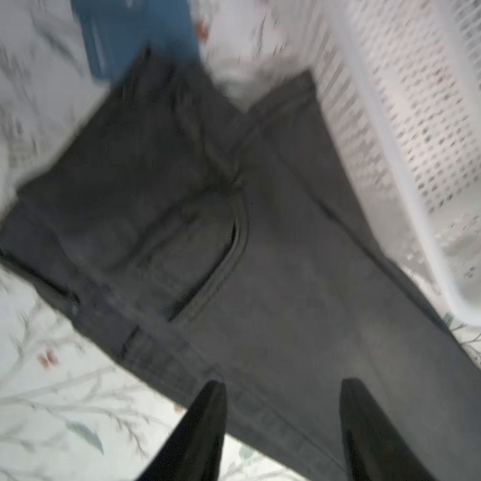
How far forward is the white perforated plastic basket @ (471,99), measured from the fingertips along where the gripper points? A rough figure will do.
Approximately 11 inches.

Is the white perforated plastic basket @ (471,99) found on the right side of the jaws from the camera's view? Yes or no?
Yes.

